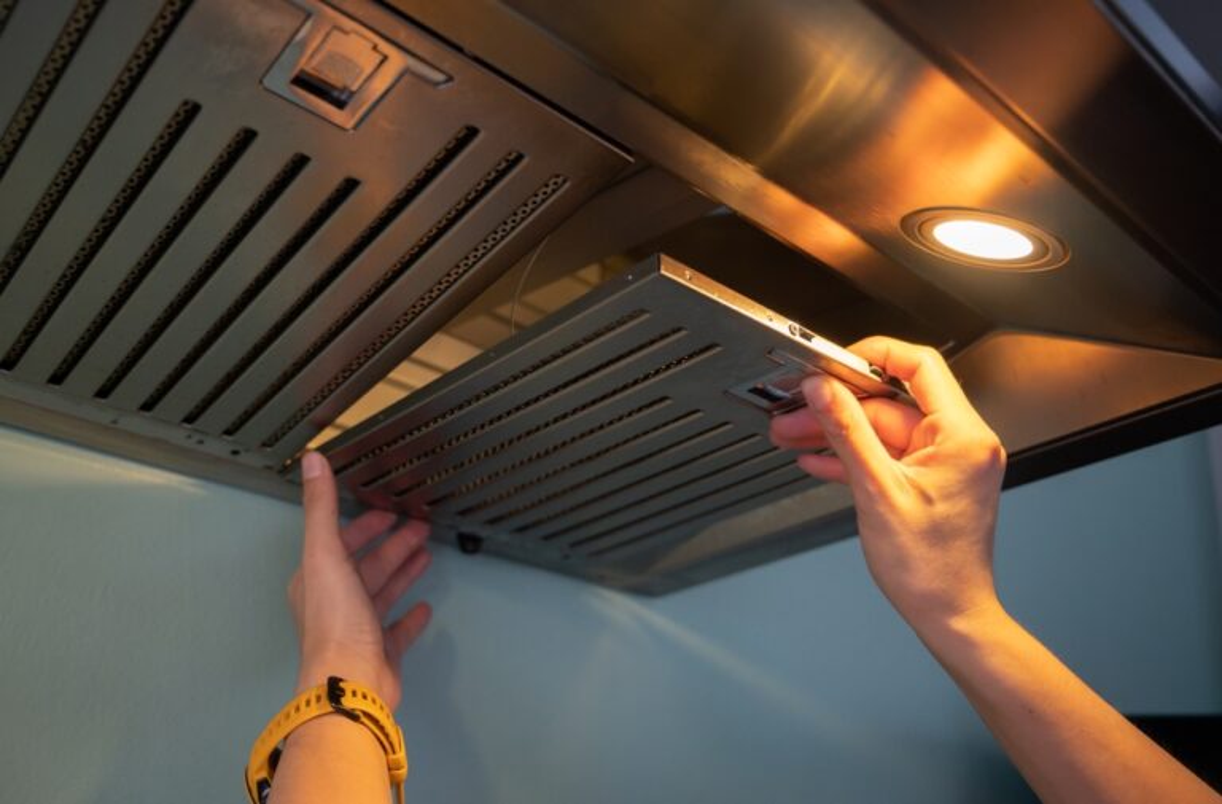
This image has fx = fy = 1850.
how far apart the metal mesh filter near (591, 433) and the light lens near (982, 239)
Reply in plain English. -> Around 24.0 centimetres.
